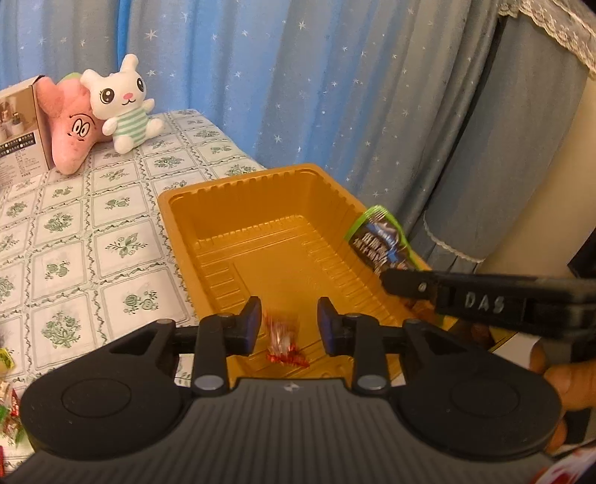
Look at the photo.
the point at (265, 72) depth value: 71.0 centimeters
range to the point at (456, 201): 94.1 centimeters
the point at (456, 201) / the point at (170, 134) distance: 99.6 centimeters
